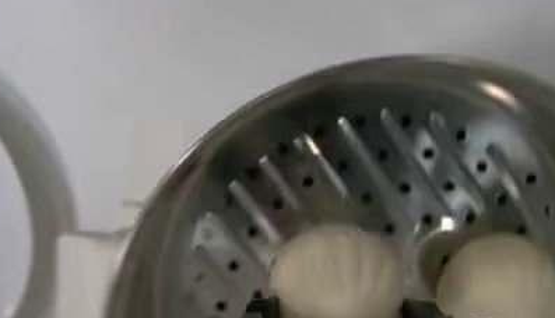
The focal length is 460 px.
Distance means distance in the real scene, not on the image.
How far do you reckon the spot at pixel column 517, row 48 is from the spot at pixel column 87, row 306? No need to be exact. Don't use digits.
forty-five centimetres
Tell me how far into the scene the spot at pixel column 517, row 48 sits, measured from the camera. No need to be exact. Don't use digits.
thirty-nine centimetres
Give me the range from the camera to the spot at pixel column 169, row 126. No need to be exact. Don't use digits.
forty centimetres
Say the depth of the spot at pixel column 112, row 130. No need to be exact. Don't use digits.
forty centimetres
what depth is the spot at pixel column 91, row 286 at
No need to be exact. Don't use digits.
forty-two centimetres
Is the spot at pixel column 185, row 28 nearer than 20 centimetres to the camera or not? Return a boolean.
false
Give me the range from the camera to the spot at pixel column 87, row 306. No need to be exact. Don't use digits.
forty-two centimetres
